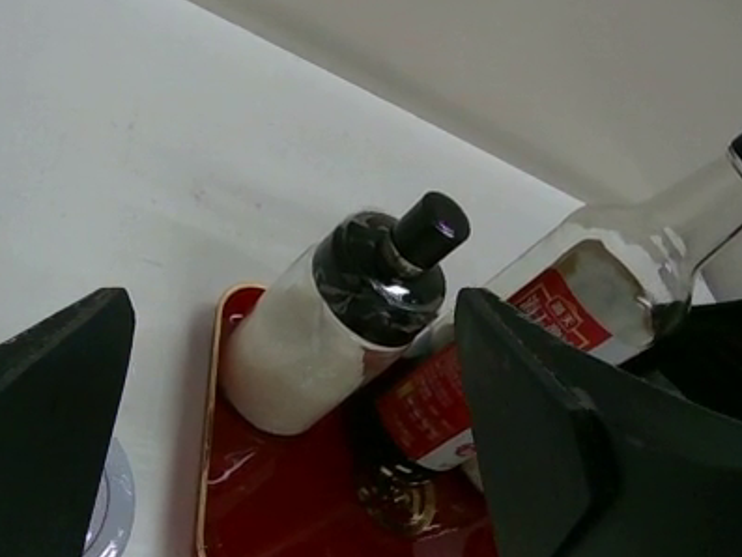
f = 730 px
the tall bottle at 608,279 horizontal side vs hand:
right
forward end effector travel left to the tall bottle at 608,279:
9 cm
fingertips to the red tray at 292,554:
22 cm
